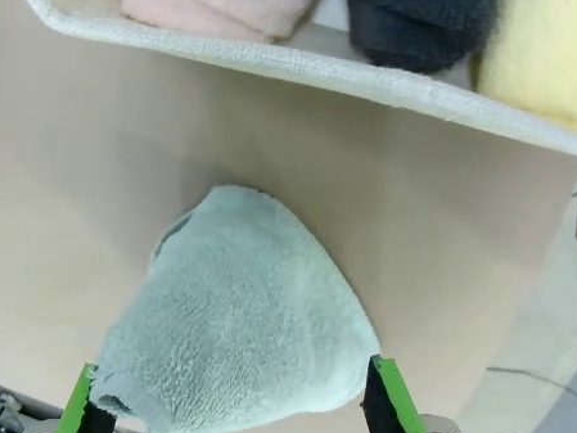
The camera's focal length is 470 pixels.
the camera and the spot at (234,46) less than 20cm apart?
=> Yes.
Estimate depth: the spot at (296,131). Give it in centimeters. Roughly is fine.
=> 28cm.
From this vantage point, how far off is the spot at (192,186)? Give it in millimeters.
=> 301mm.
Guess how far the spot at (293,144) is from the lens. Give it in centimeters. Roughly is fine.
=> 29cm.
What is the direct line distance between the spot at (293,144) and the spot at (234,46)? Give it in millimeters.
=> 151mm.
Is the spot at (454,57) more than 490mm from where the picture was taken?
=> No.
